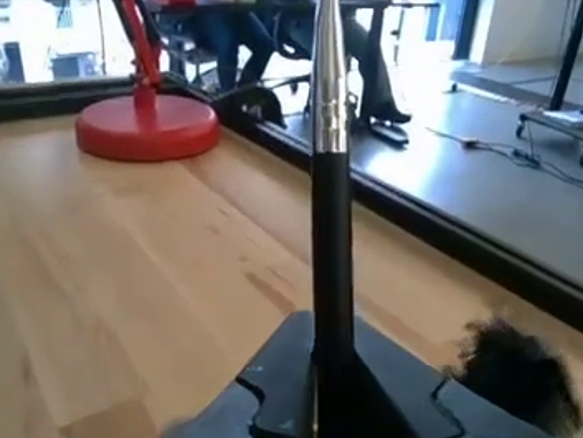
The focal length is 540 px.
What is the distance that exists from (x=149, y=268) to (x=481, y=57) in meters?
4.982

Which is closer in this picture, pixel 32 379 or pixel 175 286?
pixel 32 379

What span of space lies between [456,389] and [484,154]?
3.296 metres

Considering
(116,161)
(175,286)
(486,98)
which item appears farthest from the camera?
(486,98)

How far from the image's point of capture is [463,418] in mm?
64

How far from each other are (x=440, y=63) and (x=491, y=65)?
44.0cm

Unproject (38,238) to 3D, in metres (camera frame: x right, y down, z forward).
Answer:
(-0.180, 0.014, 0.376)

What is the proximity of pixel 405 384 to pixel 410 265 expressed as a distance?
0.310 m

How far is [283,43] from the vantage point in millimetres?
3289

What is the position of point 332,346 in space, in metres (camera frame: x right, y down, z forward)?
(0.007, 0.021, 0.088)

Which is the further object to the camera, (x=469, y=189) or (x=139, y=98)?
(x=469, y=189)

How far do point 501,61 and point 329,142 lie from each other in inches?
208.45

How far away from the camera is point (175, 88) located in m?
0.687

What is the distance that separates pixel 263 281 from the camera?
0.345 metres

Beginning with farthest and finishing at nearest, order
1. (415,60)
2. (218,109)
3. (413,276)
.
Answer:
(415,60), (218,109), (413,276)

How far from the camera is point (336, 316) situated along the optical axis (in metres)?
0.089

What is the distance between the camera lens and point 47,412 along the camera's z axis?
0.238 m

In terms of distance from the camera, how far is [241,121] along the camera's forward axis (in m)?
0.603

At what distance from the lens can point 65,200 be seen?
1.417ft

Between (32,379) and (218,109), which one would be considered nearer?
(32,379)

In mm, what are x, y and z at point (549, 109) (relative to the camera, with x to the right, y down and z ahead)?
(1698, -716, 3578)

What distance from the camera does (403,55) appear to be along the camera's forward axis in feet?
15.318

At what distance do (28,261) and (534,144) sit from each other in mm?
3431
